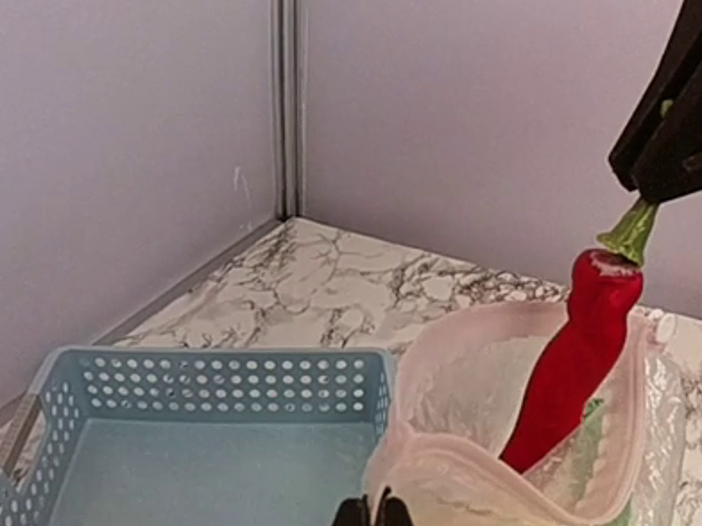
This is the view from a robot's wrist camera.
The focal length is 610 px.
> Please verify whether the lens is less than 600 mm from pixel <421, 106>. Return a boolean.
false
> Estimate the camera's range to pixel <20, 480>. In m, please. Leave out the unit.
0.390
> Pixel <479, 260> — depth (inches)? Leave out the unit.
32.7
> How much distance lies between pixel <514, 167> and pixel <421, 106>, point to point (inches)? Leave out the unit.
5.7
